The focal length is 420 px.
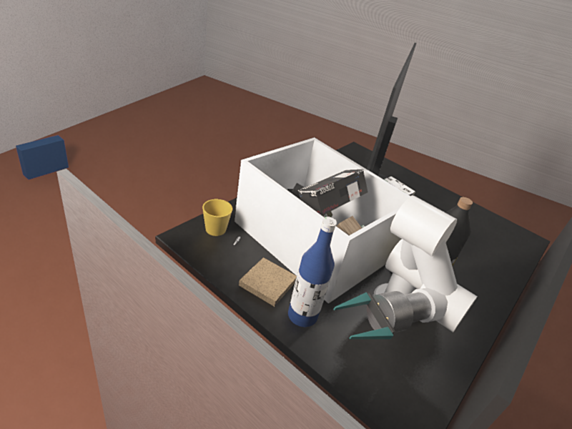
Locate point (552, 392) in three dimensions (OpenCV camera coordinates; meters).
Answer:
(1.325, 0.887, 2.095)

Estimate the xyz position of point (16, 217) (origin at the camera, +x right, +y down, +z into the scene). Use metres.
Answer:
(-1.578, 0.015, 2.469)

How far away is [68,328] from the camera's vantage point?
1.947 metres

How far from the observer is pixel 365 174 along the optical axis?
1.245m

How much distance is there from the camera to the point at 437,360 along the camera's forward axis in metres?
1.013

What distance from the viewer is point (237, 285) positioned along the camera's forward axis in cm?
109.9

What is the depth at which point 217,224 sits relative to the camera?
1.203 metres

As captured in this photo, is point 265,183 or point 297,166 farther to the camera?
point 297,166

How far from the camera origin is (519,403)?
6.614 ft

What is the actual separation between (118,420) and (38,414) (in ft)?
1.648

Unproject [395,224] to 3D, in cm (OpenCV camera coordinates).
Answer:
(22.8, 2.2, 87.4)

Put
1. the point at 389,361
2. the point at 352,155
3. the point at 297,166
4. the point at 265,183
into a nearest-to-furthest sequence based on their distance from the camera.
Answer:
the point at 389,361, the point at 265,183, the point at 297,166, the point at 352,155

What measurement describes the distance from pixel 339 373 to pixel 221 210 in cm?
57.9

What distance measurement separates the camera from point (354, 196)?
116.3 centimetres

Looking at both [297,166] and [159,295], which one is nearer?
[159,295]

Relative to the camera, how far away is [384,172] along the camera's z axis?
1.707 metres

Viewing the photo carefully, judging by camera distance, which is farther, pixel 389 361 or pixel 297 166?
pixel 297 166

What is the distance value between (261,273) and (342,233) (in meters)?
0.263

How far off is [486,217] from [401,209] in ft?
2.833

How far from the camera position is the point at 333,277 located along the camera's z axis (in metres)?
1.053

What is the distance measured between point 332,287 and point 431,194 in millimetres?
766

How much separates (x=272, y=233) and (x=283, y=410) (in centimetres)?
60.2

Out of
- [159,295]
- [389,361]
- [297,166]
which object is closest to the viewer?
[159,295]
